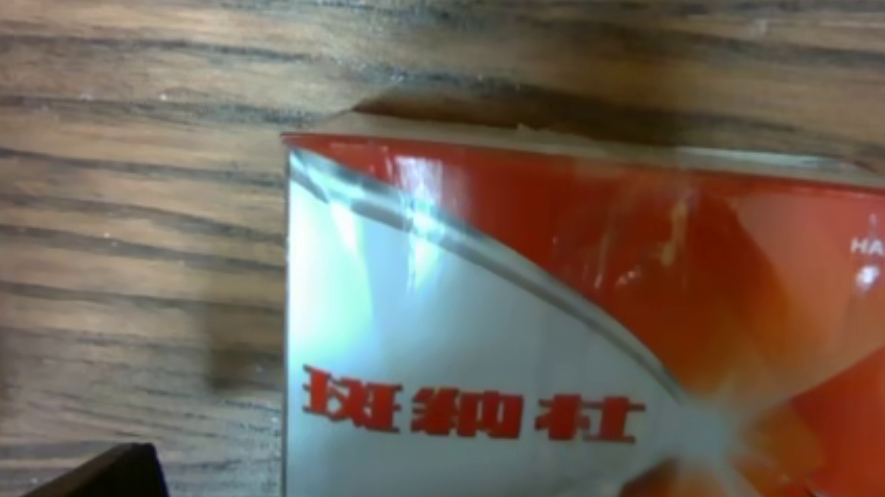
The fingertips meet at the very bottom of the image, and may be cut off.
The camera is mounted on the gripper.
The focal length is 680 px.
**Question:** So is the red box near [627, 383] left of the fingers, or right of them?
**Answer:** Right.

